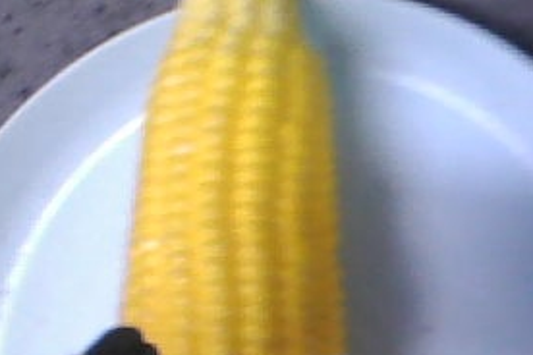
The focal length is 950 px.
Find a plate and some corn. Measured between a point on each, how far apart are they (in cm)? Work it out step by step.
Plate: pixel (501, 218), depth ≈ 21.1 cm
Corn: pixel (234, 249), depth ≈ 17.7 cm
Gap across the image ≈ 5.4 cm
Depth gap = 21.1 - 17.7 = 3.4 cm
Straight-line distance = sqrt(gap across the image^2 + depth gap^2) = sqrt(5.4^2 + 3.4^2) = 6.4 cm
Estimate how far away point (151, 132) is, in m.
0.187
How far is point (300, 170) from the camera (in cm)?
18.6
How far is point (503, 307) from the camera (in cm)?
21.0
